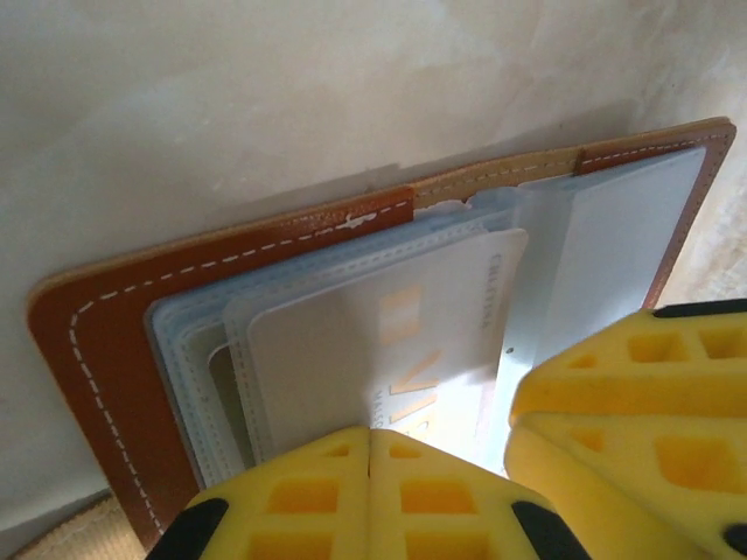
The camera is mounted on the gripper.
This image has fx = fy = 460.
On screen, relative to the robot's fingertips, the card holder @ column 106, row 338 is higher.
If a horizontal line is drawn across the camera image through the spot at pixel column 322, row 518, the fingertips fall above it.
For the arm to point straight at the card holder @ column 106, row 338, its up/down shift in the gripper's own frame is 0.040 metres up.
